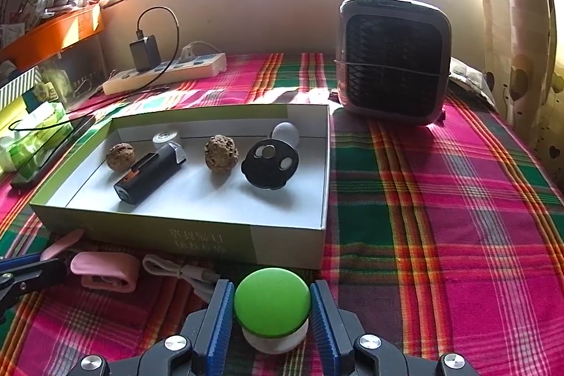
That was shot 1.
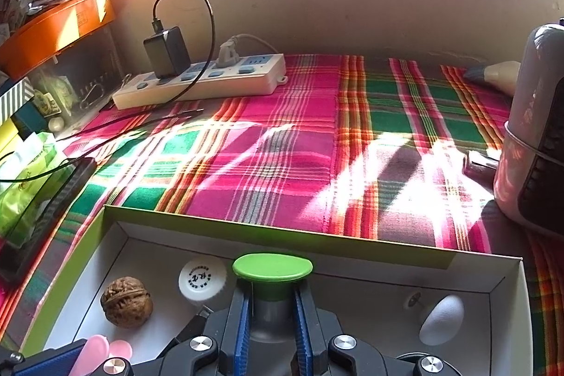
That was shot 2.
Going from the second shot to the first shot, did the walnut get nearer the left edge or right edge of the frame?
Right edge

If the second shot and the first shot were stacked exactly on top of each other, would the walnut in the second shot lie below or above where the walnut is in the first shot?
Below

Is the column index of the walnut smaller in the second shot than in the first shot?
Yes

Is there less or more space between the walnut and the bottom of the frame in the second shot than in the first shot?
Less

